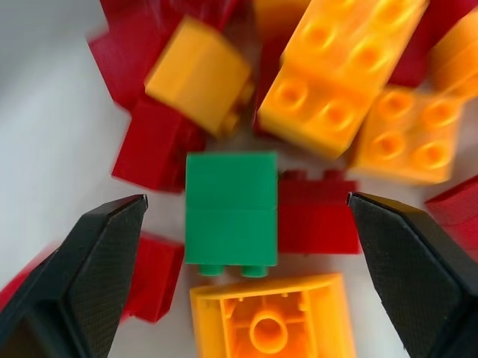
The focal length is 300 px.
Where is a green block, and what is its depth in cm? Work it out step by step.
Location: (230, 208)
Opposite edges: (231, 153), (231, 265)
Apparent size = 265 - 153 = 112 px
Physical size ≈ 3.7 cm
Depth = focal length * physical size / apparent size = 300 * 3.7 / 112 = 9.9 cm
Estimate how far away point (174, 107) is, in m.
0.10
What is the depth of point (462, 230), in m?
0.10
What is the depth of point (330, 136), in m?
0.09
